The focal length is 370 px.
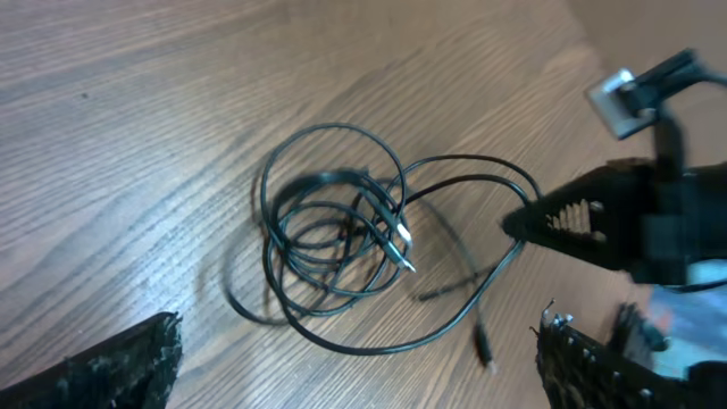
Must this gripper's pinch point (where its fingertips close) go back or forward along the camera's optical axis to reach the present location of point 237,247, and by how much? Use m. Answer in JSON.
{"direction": "forward", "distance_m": 0.192}

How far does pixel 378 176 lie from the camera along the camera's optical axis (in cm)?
37.9

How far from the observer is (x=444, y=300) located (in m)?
0.386

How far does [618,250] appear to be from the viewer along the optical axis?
236 mm

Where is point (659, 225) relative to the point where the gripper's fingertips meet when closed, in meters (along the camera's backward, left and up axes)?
(-0.117, -0.172, 0.022)

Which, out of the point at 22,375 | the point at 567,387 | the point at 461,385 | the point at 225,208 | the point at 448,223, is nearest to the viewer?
the point at 567,387

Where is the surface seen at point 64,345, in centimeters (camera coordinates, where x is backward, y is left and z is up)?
(-21.9, 18.0, -8.5)

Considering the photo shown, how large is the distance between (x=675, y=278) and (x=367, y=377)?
0.233 metres

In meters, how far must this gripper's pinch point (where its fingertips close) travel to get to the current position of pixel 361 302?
0.244

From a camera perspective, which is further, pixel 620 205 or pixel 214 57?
pixel 214 57

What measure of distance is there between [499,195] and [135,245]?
0.403 metres

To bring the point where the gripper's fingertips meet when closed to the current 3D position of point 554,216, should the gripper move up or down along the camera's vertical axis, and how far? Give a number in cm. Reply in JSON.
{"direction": "up", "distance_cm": 2.6}

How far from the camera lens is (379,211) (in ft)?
1.129

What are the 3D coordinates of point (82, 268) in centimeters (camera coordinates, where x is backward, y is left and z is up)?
(-23.3, 18.0, -4.1)

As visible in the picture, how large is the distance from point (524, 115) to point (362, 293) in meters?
0.395

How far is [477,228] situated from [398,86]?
0.191m

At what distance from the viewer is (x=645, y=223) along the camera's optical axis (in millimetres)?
218

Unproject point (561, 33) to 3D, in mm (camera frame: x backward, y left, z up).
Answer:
(-700, -377, 328)

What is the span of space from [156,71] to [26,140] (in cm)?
9.8

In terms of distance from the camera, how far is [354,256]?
339mm

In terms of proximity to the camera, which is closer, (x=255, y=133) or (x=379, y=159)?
(x=255, y=133)

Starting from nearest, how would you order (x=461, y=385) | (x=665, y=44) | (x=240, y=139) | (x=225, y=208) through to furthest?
(x=225, y=208)
(x=240, y=139)
(x=461, y=385)
(x=665, y=44)

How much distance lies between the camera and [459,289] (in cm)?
40.1

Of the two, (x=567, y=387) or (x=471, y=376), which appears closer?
(x=567, y=387)

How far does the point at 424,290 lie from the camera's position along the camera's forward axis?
0.375 metres

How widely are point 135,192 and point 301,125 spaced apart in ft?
0.490

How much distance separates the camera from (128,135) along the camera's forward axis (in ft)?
0.871
